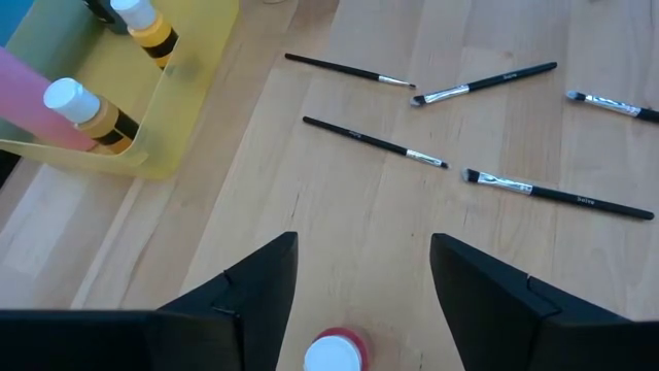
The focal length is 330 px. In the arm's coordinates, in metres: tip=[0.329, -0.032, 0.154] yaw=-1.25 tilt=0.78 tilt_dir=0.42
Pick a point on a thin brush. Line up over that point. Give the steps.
Thin brush: at (475, 176)
Spot straight below the gripper: (369, 299)
Gap right in the image: about 0.093 m
Gap up in the image: about 0.095 m
Image right, in the arm's axes = (cos(yaw), sin(yaw)) = (cos(-1.25), sin(-1.25)) = (0.315, -0.949)
Image up, in the arm's axes = (-sin(yaw), cos(yaw)) = (0.949, 0.315)
Move = gap right * image right + gap up * image up = 0.093 * (0.315, -0.949) + 0.095 * (0.949, 0.315) = (0.119, -0.058) m
Goal = tip + move = (0.329, -0.032) + (0.119, -0.058) = (0.448, -0.090) m
Length of the move = sqrt(0.119^2 + (-0.058)^2) = 0.132 m
Lined up to begin with (within 0.02 m)? 0.132 >= 0.02, so no
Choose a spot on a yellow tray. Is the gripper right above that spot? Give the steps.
Yellow tray: at (159, 96)
Spot straight below the gripper: (369, 299)
Gap right in the image: about -0.166 m
Gap up in the image: about 0.159 m
Image right, in the arm's axes = (cos(yaw), sin(yaw)) = (cos(-1.25), sin(-1.25)) = (0.315, -0.949)
Image up, in the arm's axes = (-sin(yaw), cos(yaw)) = (0.949, 0.315)
Move = gap right * image right + gap up * image up = -0.166 * (0.315, -0.949) + 0.159 * (0.949, 0.315) = (0.099, 0.208) m
Goal = tip + move = (0.329, -0.032) + (0.099, 0.208) = (0.428, 0.176) m
Length of the move = sqrt(0.099^2 + 0.208^2) = 0.230 m
Lined up (within 0.02 m)? 0.230 >= 0.02, so no
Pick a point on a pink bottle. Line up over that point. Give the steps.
Pink bottle: at (24, 83)
Spot straight below the gripper: (369, 299)
Gap right in the image: about -0.272 m
Gap up in the image: about 0.164 m
Image right, in the arm's axes = (cos(yaw), sin(yaw)) = (cos(-1.25), sin(-1.25)) = (0.315, -0.949)
Image up, in the arm's axes = (-sin(yaw), cos(yaw)) = (0.949, 0.315)
Move = gap right * image right + gap up * image up = -0.272 * (0.315, -0.949) + 0.164 * (0.949, 0.315) = (0.070, 0.310) m
Goal = tip + move = (0.329, -0.032) + (0.070, 0.310) = (0.399, 0.278) m
Length of the move = sqrt(0.070^2 + 0.310^2) = 0.318 m
Lined up to begin with (within 0.02 m)? 0.318 >= 0.02, so no
